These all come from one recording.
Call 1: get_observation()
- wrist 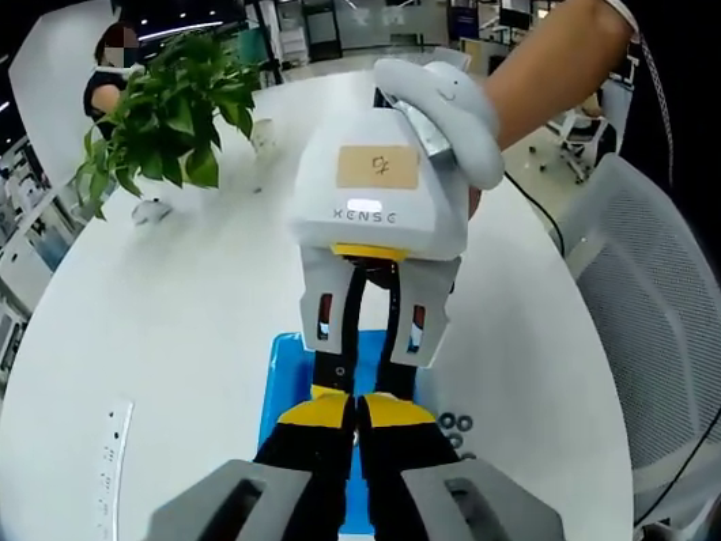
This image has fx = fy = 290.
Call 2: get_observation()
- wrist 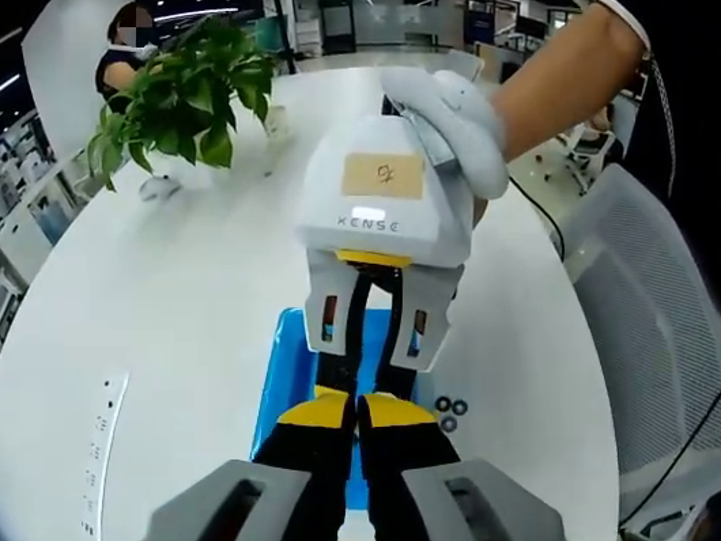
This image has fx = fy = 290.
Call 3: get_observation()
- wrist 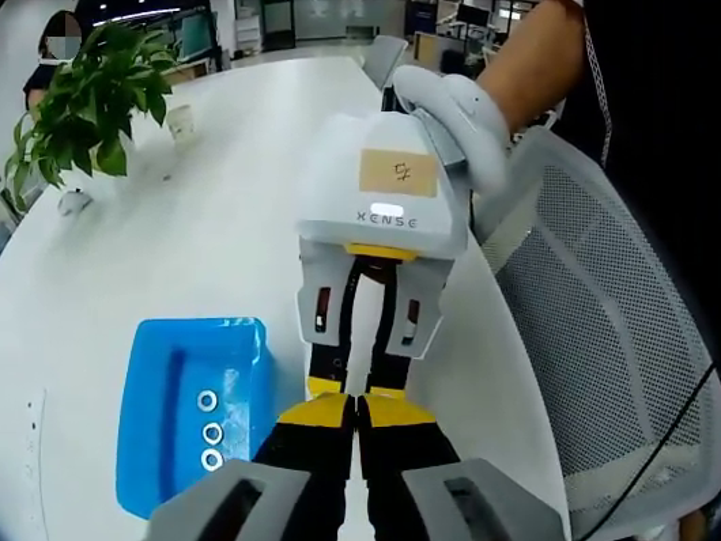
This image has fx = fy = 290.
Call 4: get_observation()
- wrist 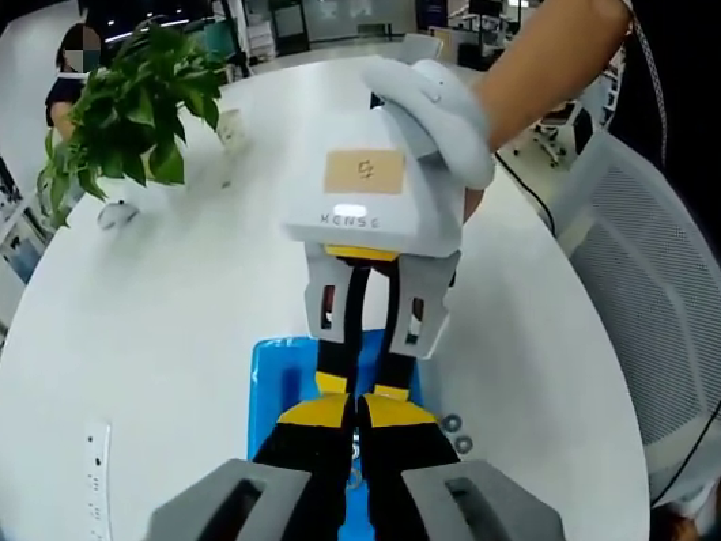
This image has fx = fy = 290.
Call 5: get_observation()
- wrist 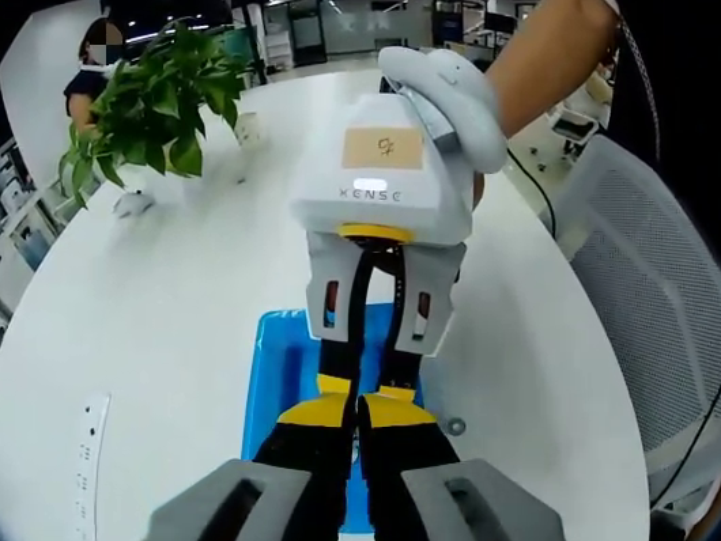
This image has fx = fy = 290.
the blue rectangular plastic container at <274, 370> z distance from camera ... 9 in
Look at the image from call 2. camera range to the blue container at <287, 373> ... 10 in
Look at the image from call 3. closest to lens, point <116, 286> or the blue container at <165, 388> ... the blue container at <165, 388>
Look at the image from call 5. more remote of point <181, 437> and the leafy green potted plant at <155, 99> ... the leafy green potted plant at <155, 99>
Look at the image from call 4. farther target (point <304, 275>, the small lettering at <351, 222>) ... point <304, 275>
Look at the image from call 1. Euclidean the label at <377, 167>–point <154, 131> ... 17 in
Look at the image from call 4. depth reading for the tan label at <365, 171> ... 3 in
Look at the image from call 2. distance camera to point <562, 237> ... 14 in
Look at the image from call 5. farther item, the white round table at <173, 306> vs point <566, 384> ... the white round table at <173, 306>
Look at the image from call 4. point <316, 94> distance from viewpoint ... 31 in
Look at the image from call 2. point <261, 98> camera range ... 18 in
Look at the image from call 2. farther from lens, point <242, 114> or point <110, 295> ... point <242, 114>
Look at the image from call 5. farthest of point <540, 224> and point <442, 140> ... point <540, 224>
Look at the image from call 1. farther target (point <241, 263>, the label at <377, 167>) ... point <241, 263>
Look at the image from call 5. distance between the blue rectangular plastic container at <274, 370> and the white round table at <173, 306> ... 7 in
